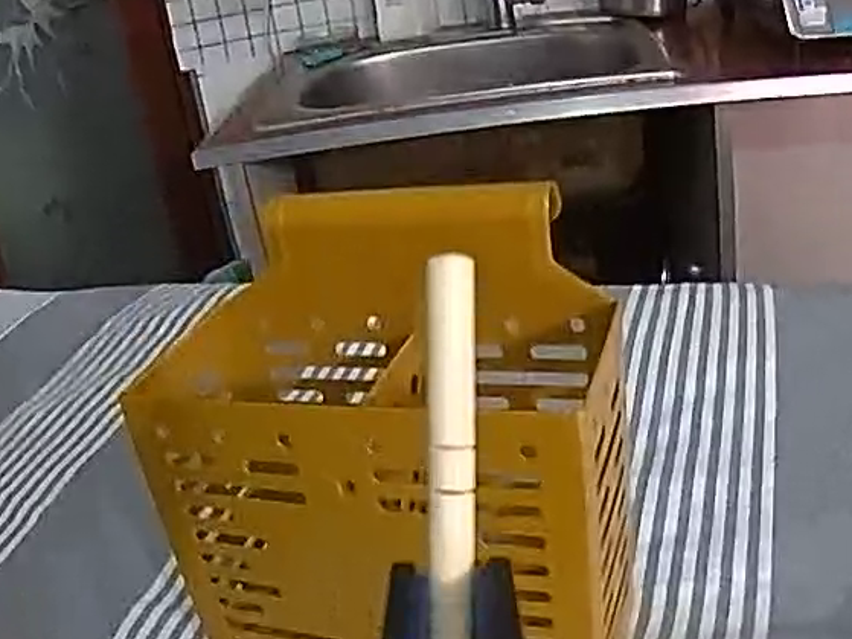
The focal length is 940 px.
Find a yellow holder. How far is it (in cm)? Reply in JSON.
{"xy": [381, 499], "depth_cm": 26.8}
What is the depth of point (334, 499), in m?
0.274
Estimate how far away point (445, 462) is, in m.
0.115
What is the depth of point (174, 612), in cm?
37.6
